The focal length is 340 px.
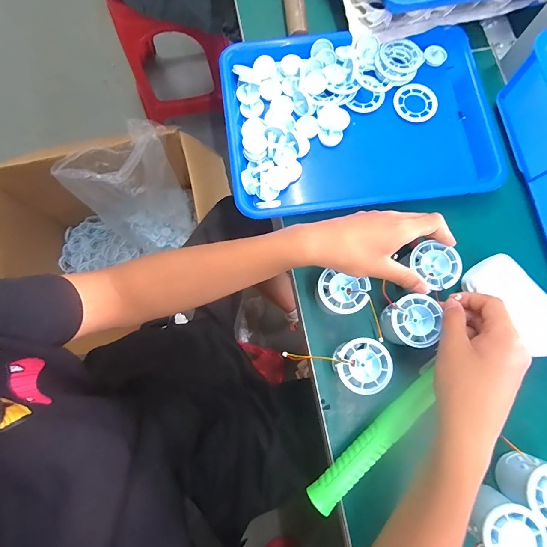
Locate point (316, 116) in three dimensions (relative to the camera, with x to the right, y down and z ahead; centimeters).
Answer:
(5.8, -21.0, 44.7)

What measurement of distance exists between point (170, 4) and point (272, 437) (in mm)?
994

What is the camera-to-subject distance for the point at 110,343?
543 millimetres

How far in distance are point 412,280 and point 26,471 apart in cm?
35.7

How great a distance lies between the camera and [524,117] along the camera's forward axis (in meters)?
0.42

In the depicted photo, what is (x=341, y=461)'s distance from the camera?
0.35m

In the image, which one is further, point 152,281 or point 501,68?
point 501,68

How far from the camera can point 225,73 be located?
0.45 m

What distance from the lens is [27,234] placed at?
1.04 m

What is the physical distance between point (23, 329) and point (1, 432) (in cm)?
7.6

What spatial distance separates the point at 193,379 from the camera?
518 millimetres

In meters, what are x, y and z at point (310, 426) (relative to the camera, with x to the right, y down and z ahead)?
(0.059, 0.242, 0.530)

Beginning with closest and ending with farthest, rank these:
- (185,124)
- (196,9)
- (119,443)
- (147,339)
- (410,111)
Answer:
(119,443) < (410,111) < (147,339) < (196,9) < (185,124)

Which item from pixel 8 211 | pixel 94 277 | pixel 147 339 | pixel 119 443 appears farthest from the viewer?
pixel 8 211

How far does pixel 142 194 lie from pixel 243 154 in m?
0.53

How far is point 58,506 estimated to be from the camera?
0.22 meters

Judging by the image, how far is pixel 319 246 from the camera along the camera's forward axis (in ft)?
1.06

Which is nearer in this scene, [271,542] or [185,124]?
[271,542]

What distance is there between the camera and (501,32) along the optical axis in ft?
1.62

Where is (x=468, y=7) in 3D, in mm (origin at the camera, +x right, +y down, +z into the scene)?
(272, -371, 468)

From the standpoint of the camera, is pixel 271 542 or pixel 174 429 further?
pixel 271 542

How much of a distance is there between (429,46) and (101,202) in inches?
32.31

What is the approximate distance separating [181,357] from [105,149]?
0.56 m
